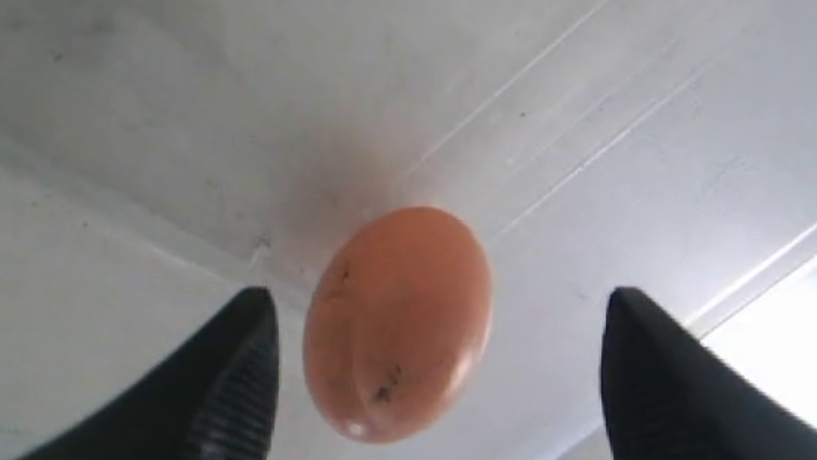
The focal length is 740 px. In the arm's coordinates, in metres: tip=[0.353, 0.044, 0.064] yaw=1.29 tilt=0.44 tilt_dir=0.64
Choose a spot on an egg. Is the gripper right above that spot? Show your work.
Egg: at (401, 323)
Where the gripper would land: (346, 119)
Gap right in the picture ≈ 0.001 m
Gap up in the picture ≈ -0.029 m
Picture right, in the arm's axes = (cos(yaw), sin(yaw)) = (cos(1.29), sin(1.29)) = (0.277, 0.961)
Picture up, in the arm's axes = (-sin(yaw), cos(yaw)) = (-0.961, 0.277)
Move = gap right × picture right + gap up × picture up = 0.001 × (0.277, 0.961) + (-0.029) × (-0.961, 0.277) = (0.028, -0.007) m
New position = tip + move = (0.353, 0.044) + (0.028, -0.007) = (0.381, 0.037) m
Length of the move = √(0.028² + (-0.007)²) = 0.029 m
Lined up (within 0.02 m)? 0.029 ≥ 0.02, so no
